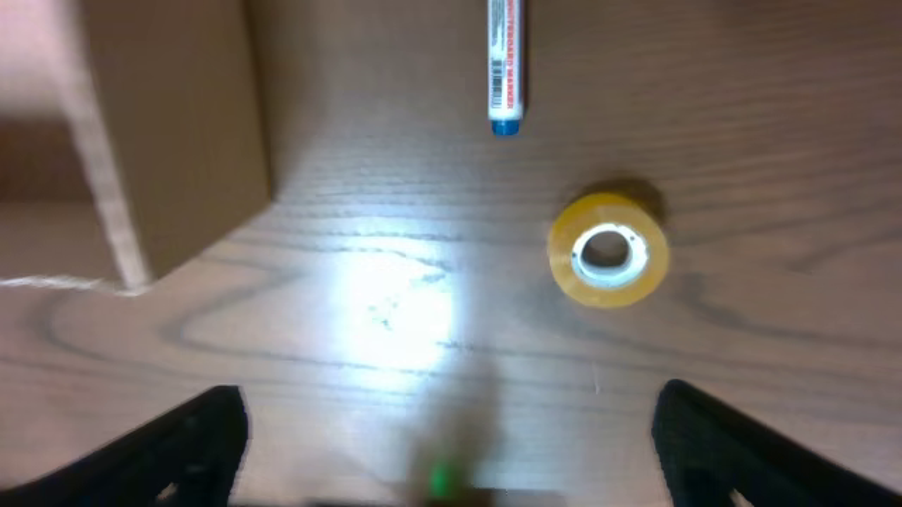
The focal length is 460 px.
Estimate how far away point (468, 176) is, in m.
0.229
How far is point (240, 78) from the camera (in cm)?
21.0
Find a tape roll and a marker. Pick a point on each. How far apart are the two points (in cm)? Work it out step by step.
Tape roll: pixel (602, 286), depth ≈ 22.9 cm
Marker: pixel (512, 33), depth ≈ 18.7 cm
Gap in the image plane ≈ 11.9 cm
Depth gap = 22.9 − 18.7 = 4.2 cm
Distance = √(gap in the image plane² + depth gap²) = √(11.9² + 4.2²) = 12.6 cm
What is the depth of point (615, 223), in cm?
21.4
